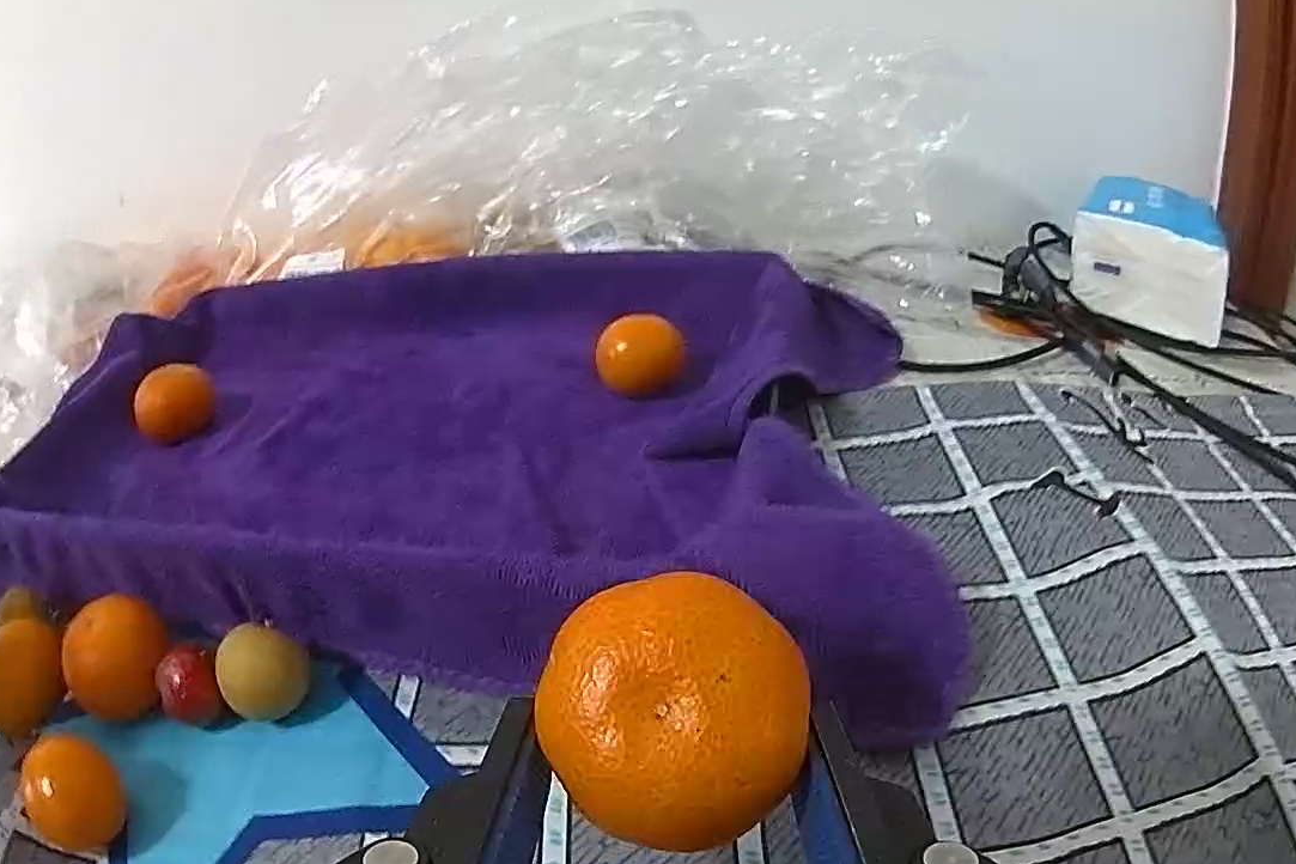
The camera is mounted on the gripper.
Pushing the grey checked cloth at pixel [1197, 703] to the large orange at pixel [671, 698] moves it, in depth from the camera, closer
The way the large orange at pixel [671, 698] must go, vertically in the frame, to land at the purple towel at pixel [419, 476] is up.
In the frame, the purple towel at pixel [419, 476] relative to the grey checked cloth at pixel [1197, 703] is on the left.
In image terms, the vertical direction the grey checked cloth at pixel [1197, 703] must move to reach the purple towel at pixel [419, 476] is up.
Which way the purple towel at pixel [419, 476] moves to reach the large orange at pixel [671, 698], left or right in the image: right.
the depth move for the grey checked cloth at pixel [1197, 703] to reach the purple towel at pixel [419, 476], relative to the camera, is farther
